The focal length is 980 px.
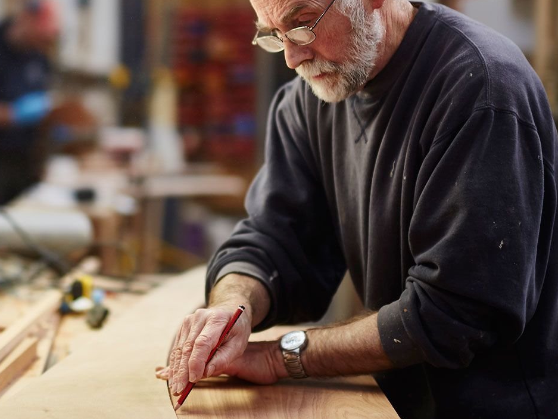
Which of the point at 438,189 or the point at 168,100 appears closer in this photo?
the point at 438,189

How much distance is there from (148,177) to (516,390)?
490cm

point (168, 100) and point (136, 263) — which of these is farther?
point (168, 100)

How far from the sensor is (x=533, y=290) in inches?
67.5

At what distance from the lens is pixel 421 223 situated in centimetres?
169

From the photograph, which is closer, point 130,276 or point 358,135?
point 358,135

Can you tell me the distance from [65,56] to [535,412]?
635cm

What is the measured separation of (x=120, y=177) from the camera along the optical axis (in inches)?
248

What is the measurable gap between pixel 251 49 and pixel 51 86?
3192mm

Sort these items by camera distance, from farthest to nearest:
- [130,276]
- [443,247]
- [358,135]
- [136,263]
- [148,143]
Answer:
[148,143] > [136,263] > [130,276] > [358,135] > [443,247]

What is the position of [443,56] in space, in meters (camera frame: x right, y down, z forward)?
(0.30, -0.28, 1.80)

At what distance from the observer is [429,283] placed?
164cm

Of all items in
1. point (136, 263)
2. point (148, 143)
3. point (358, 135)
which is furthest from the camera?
point (148, 143)

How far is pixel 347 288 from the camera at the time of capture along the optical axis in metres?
3.94

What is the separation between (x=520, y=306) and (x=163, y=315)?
3.11 ft

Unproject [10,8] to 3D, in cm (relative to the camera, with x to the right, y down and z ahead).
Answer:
(-207, -155, 740)

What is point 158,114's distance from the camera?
7.68 m

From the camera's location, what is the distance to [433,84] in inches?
70.0

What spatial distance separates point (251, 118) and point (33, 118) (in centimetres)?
402

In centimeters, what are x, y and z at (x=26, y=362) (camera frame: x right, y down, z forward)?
(-52, 31, 200)

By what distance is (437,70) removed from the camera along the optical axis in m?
1.79

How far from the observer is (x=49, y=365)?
2.04 meters

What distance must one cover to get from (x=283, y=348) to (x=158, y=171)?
16.9 feet
